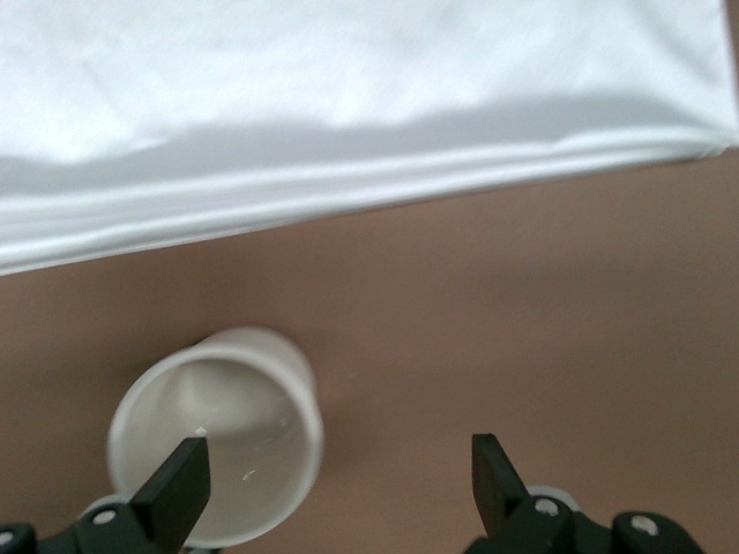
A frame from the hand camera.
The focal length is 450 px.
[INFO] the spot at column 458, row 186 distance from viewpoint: 287 millimeters
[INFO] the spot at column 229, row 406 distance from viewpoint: 279 millimeters
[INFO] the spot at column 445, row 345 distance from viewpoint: 295 millimeters
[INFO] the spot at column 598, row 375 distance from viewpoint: 307 millimeters
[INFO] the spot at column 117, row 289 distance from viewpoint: 271 millimeters
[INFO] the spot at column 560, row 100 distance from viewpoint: 289 millimeters
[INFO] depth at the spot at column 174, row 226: 269 millimeters
